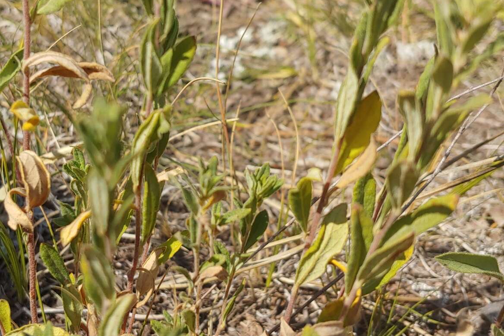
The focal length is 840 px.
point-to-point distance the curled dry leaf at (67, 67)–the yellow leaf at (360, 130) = 117 millimetres
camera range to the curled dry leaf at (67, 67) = 335 millimetres
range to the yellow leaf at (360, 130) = 300 millimetres
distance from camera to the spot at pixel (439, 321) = 478 millimetres
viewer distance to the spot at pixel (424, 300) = 492 millimetres
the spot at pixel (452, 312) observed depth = 483 millimetres
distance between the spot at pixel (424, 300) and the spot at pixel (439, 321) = 17 millimetres
